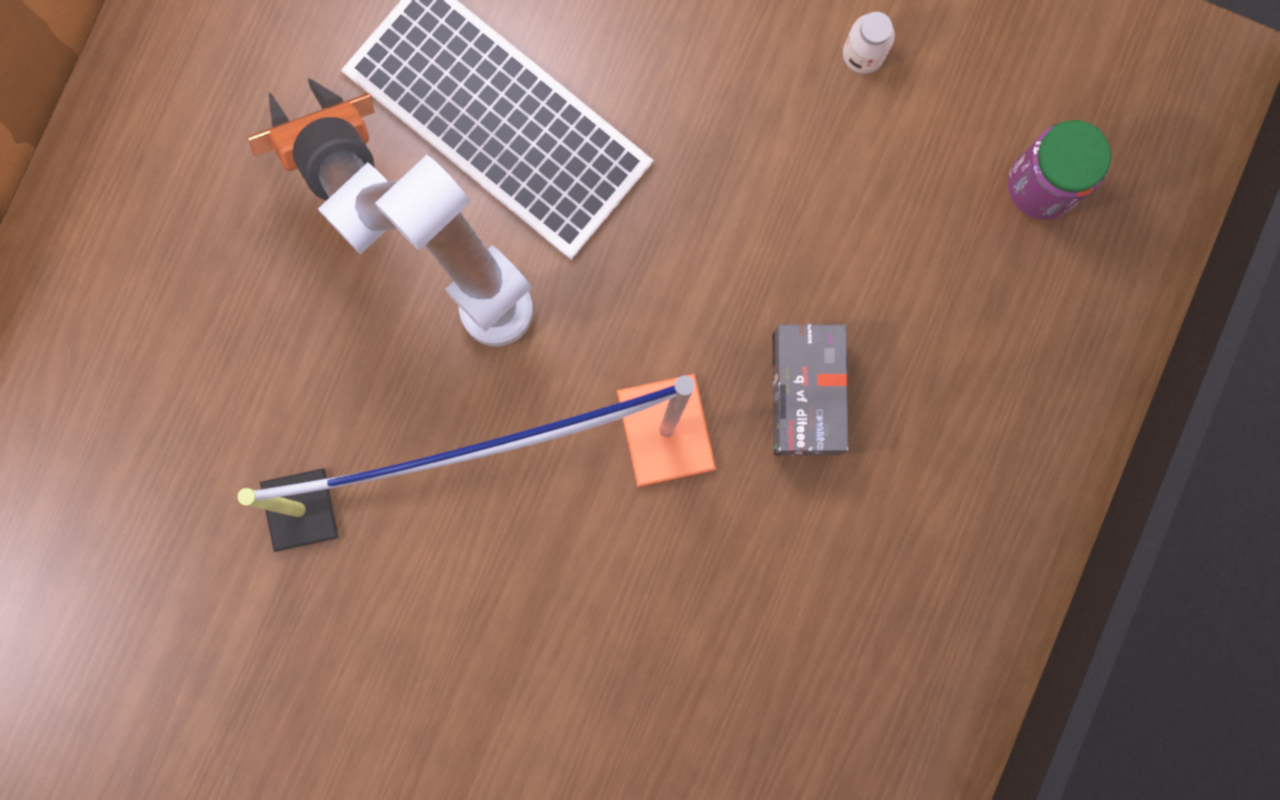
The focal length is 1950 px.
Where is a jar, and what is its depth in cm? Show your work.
Location: (1059, 169)
Edge pixels: (1036, 140), (1082, 198)
Span in pixels = √((1082 - 1036)² + (198 - 140)²) = 74 px
Actual span ≈ 7.1 cm
Distance from the camera = focal length · actual span / span in pixels = 1950 · 7.1 / 74 = 187.1 cm
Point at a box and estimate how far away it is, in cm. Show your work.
Location: (810, 390)
Edge pixels: (809, 325), (810, 455)
Span in pixels = √((810 - 809)² + (455 - 325)²) = 130 px
Actual span ≈ 12.6 cm
Distance from the camera = focal length · actual span / span in pixels = 1950 · 12.6 / 130 = 189.0 cm
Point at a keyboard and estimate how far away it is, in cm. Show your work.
Location: (499, 119)
Edge pixels: (383, 22), (612, 210)
Span in pixels = √((612 - 383)² + (210 - 22)²) = 296 px
Actual span ≈ 30.1 cm
Distance from the camera = focal length · actual span / span in pixels = 1950 · 30.1 / 296 = 198.3 cm
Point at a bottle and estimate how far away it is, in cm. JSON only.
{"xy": [868, 42], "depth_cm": 190.5}
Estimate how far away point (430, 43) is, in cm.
196.5
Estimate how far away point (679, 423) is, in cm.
193.6
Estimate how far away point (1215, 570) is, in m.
2.769
